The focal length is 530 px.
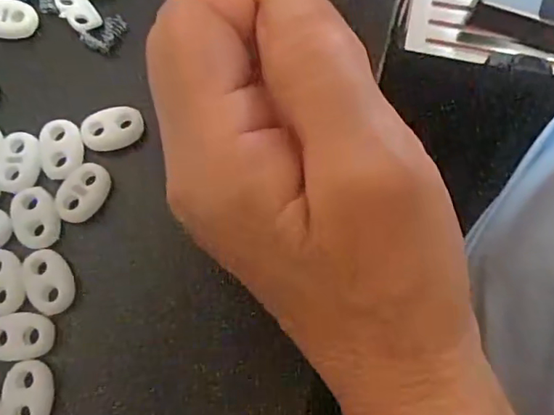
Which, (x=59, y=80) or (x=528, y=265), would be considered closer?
(x=59, y=80)

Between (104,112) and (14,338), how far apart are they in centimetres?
8.3

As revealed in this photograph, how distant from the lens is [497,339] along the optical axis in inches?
9.72

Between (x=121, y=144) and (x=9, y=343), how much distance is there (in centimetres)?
7.7

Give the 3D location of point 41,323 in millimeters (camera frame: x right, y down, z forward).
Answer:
(-78, 39, 177)

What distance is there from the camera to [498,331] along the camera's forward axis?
0.810ft

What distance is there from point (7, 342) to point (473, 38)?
27.02 inches

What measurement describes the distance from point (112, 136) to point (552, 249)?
193 millimetres

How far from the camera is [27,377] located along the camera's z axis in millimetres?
170

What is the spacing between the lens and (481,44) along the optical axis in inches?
27.70

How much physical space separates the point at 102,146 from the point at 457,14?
647 millimetres

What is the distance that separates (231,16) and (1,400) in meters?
0.137

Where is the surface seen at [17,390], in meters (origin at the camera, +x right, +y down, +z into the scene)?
(-0.082, 0.058, 0.168)

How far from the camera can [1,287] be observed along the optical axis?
17.9 cm

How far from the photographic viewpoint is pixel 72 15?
0.208 m

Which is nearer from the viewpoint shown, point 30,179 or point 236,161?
point 236,161

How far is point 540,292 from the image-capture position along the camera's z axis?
23.1cm

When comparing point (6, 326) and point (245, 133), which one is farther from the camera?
point (6, 326)

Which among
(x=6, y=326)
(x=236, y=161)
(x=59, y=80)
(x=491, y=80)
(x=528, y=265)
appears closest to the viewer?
(x=236, y=161)

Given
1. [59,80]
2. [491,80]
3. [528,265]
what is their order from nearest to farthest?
1. [59,80]
2. [528,265]
3. [491,80]

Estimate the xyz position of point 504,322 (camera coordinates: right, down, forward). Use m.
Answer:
(0.105, 0.053, 0.245)

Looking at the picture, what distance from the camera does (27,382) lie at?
0.557ft

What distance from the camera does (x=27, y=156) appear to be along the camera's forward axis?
0.627 feet
